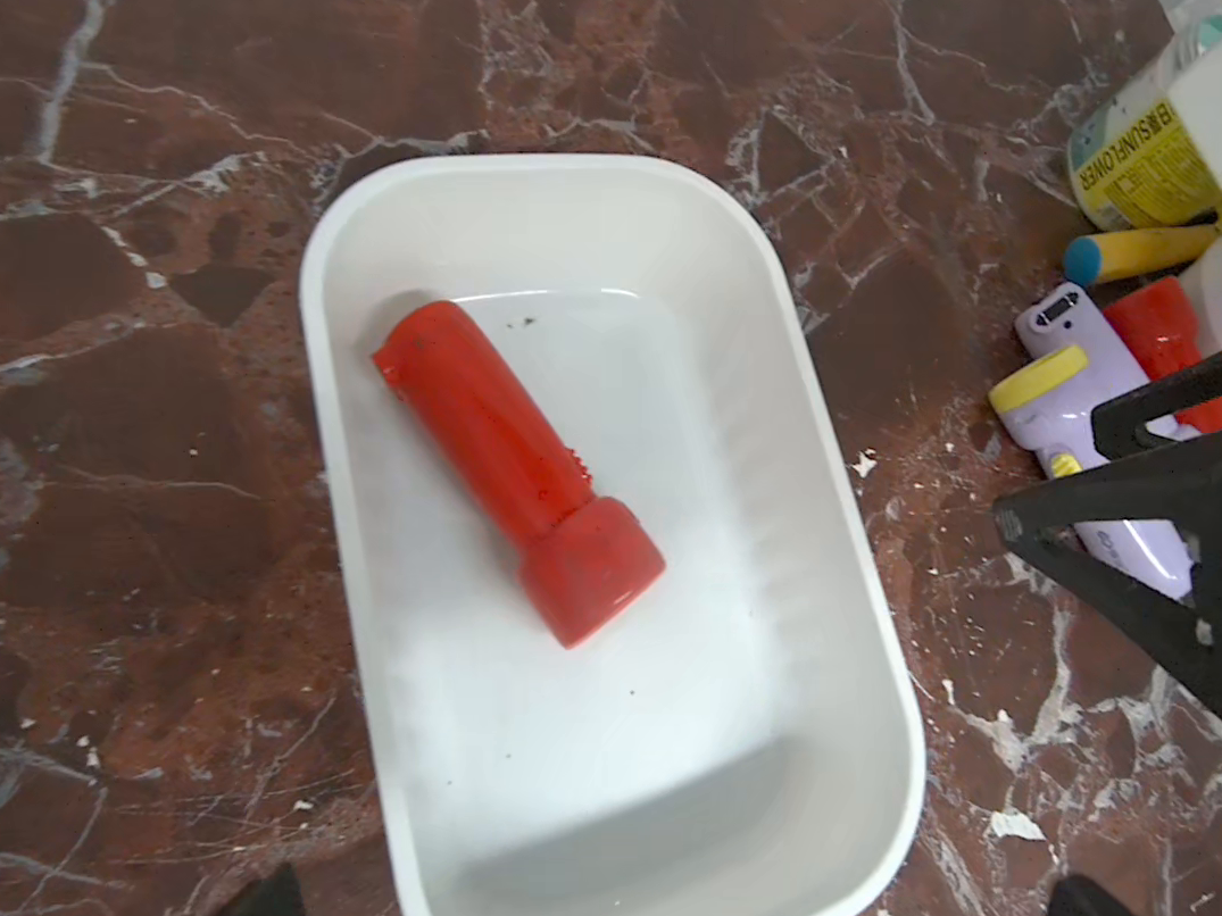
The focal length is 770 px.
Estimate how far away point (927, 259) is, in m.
0.407
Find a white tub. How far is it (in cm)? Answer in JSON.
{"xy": [655, 797], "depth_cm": 27.8}
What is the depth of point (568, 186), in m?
0.274
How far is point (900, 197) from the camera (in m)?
0.413
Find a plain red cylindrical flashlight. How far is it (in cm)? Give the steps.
Pixel: (595, 560)
Endpoints: (414, 312), (618, 611)
Size in pixels = √((618 − 414)² + (611 − 312)²) = 362 px
True size ≈ 12.0 cm
Distance = focal length × true size ÷ size in pixels = 770 × 12.0 ÷ 362 = 25.5 cm
